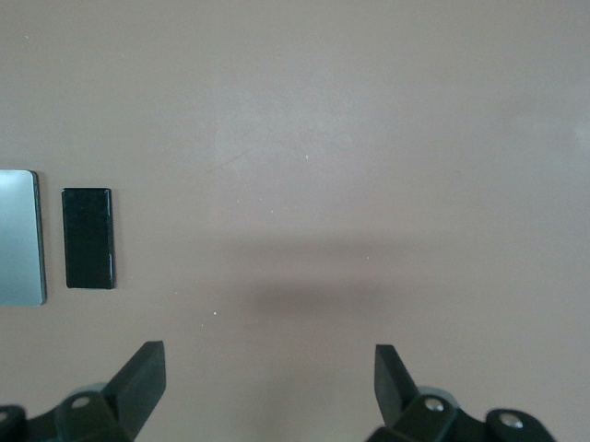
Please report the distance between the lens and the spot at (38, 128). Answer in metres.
0.530
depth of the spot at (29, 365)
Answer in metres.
0.575
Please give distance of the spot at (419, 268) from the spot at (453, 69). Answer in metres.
0.302
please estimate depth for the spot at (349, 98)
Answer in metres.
0.526
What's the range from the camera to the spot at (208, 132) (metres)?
0.531
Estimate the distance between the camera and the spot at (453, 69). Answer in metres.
0.521
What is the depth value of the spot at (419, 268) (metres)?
0.557
